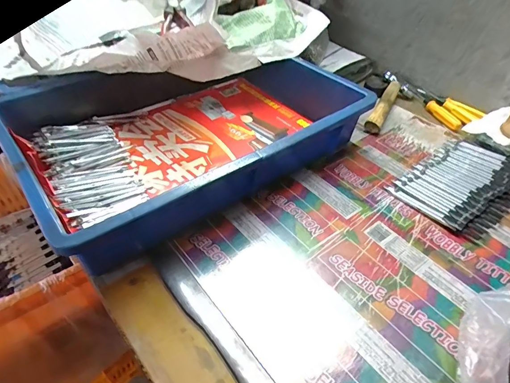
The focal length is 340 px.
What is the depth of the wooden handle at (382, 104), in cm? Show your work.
Endpoints: (396, 81), (369, 134)
Real size ~ 9.7 cm
Apparent size = sqrt((396 - 369)**2 + (134 - 81)**2) = 59 px
Depth = focal length * real size / apparent size = 340 * 9.7 / 59 = 55.9 cm
